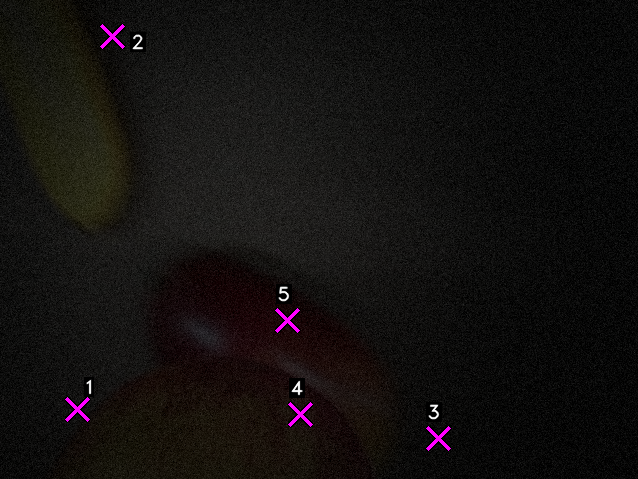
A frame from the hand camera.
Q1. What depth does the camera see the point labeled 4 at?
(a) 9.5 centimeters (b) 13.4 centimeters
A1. b

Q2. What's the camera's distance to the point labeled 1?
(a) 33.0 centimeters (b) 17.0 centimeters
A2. a

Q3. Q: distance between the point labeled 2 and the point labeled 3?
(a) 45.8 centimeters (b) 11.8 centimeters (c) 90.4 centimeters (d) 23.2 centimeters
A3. d

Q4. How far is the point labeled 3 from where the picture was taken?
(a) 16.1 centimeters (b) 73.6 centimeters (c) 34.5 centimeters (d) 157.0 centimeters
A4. c

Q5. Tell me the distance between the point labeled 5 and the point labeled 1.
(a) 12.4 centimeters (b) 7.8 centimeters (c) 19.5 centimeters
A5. a

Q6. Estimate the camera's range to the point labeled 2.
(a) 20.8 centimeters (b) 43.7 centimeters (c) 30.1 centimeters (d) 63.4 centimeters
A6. c

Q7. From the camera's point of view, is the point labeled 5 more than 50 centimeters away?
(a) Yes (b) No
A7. b

